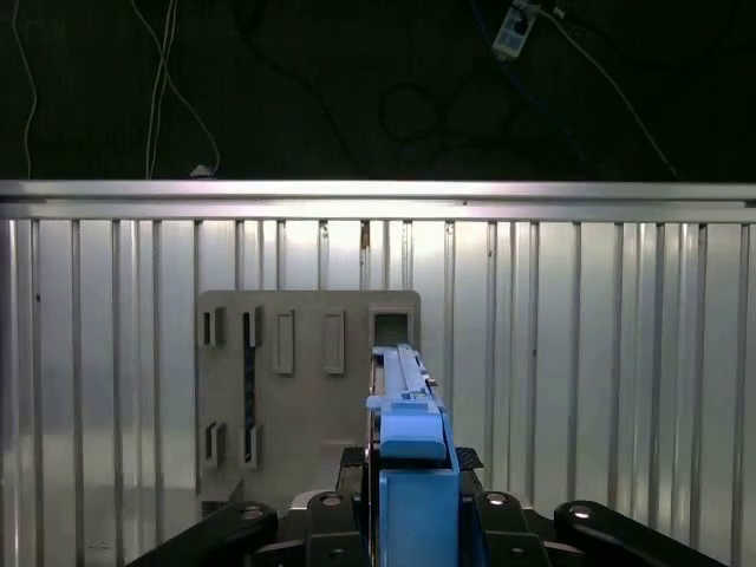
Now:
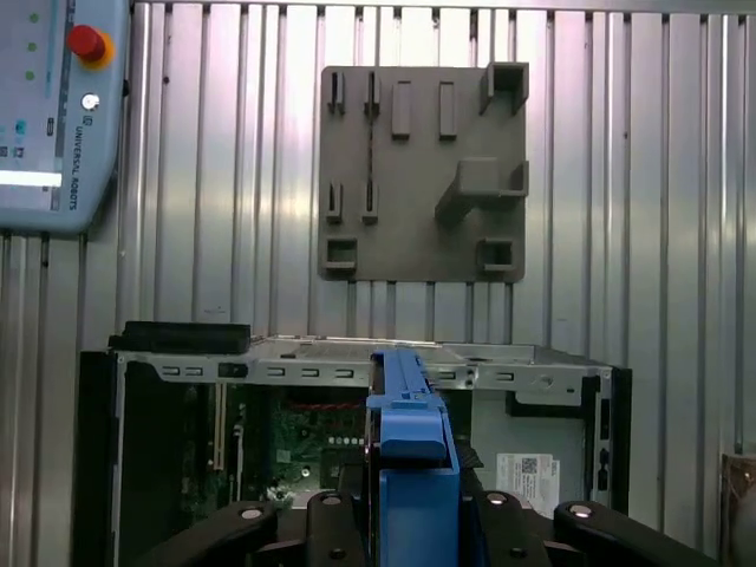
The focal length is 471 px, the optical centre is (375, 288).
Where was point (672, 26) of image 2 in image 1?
[584, 233]
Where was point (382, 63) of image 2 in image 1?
[265, 285]
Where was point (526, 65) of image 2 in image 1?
[410, 311]
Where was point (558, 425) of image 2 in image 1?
out of view
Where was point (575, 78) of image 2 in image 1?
[478, 293]
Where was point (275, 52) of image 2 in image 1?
[151, 274]
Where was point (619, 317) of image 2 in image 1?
hidden
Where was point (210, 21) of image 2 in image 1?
[80, 239]
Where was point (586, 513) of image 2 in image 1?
on the gripper
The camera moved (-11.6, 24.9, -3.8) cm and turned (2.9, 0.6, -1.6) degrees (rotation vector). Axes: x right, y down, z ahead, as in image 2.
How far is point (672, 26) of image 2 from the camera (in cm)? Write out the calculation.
Same point in image 1: (584, 233)
Lens distortion: small
Corrected for the turn = (584, 233) rotated by (-2.9, -0.6, 1.6) degrees = (578, 263)
Shift in y = 263 - 26 = 237 px
Pixels from centre = 263 - 288 = -25 px
Depth = (focal length · move down - pixels from centre · move ahead) / shift = (471 · 24.9 - (-25) · (-3.8)) / 237 = (11727.9 - 95) / 237 = 11632.9 / 237 = 49.1 cm
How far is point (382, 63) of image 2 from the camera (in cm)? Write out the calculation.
Same point in image 1: (265, 285)
Lens distortion: small
Corrected for the turn = (265, 285) rotated by (-2.9, -0.6, 1.6) degrees = (259, 306)
Shift in y = 306 - 63 = 243 px
Pixels from centre = 306 - 288 = 18 px
Depth = (focal length · move down - pixels from centre · move ahead) / shift = (471 · 24.9 - 18 · (-3.8)) / 243 = (11727.9 - (-68.4)) / 243 = 11796.3 / 243 = 48.5 cm
